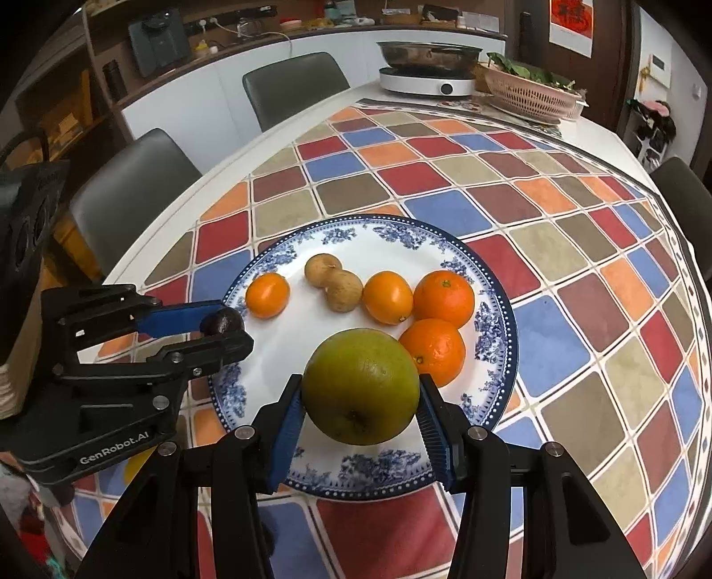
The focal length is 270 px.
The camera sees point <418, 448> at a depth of 136 millimeters.
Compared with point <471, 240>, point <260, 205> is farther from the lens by 67 millimeters.
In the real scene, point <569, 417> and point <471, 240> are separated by 170 millimeters, point to point.
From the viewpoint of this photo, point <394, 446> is 141 millimeters away.
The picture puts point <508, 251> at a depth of 218 millimeters.
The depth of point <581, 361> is 155 millimeters.
